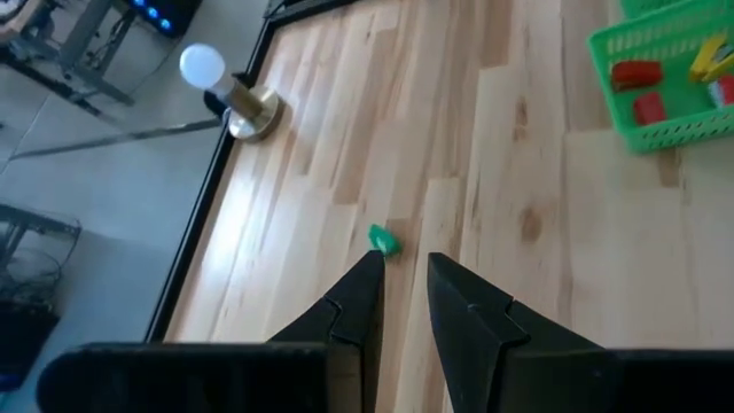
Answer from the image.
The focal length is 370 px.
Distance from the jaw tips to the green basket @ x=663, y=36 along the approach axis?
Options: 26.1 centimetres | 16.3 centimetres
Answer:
26.1 centimetres
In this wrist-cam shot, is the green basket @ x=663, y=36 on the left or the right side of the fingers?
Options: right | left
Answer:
right
